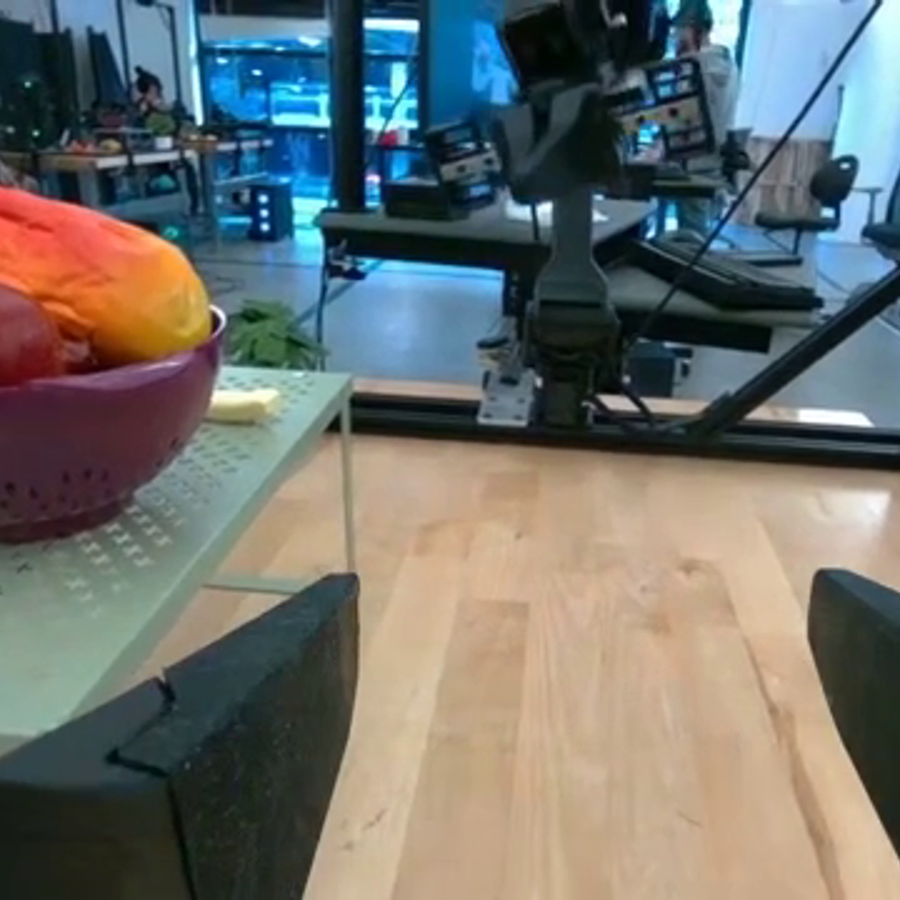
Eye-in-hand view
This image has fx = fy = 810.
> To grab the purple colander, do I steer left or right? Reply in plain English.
From what I can see, left.
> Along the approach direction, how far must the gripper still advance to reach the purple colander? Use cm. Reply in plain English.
Something like 12.9 cm.
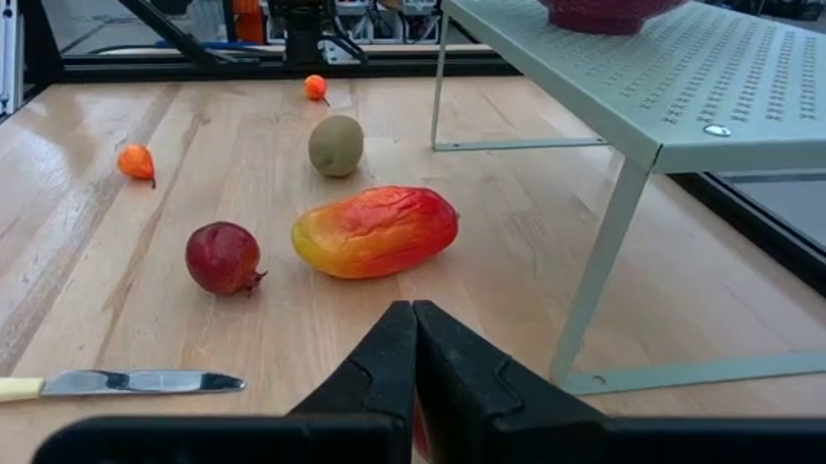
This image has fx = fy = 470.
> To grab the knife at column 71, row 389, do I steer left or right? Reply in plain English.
From what I can see, left.
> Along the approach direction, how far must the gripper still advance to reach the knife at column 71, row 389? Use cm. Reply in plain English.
Something like 11.4 cm.
